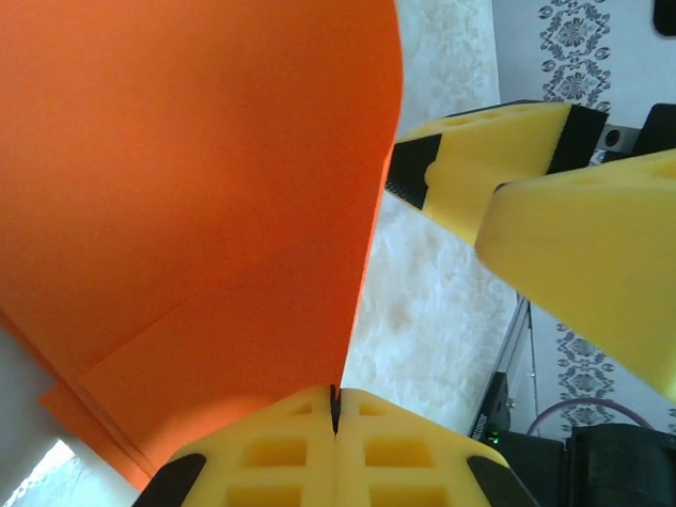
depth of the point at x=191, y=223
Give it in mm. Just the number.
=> 121
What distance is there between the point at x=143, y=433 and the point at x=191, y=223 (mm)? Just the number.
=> 57
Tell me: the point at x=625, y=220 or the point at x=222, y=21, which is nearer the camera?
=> point at x=625, y=220
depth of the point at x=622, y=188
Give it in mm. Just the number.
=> 63
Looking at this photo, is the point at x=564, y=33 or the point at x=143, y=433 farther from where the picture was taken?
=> point at x=564, y=33
